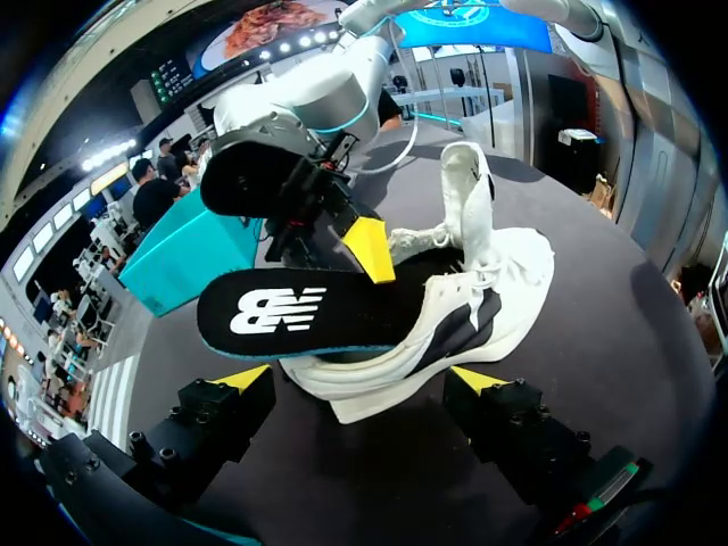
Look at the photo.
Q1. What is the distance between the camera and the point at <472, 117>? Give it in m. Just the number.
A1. 1.610

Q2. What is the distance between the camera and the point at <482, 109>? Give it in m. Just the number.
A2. 2.052

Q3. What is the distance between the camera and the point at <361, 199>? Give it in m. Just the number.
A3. 0.470

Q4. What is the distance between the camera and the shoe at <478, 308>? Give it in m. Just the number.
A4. 0.166

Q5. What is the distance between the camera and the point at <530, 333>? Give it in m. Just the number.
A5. 0.197

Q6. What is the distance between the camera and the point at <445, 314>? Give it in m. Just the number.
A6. 0.146

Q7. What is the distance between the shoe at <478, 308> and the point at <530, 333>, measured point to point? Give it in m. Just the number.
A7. 0.096

